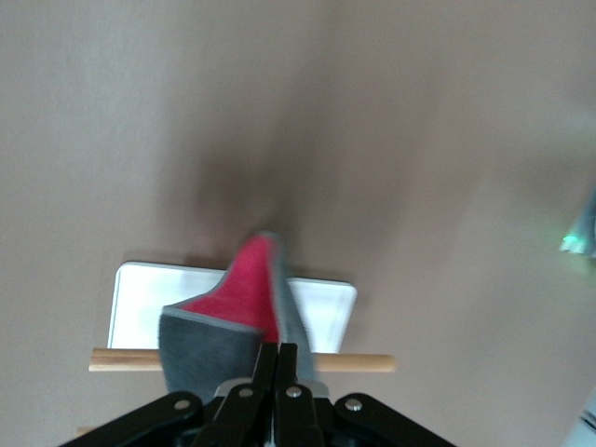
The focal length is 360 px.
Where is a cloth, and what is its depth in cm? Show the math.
Pixel: (211, 332)
Edges: (160, 333), (295, 303)
Size in the image = √((295 - 160)² + (333 - 303)²) = 138 px
Actual size ≈ 8.0 cm
Distance from the camera = focal length · actual size / size in the image = 360 · 8.0 / 138 = 20.9 cm
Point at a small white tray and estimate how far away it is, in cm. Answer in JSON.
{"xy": [145, 286], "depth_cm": 33.5}
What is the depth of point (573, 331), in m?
0.564
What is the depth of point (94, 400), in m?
0.361
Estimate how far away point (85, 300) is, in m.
0.327
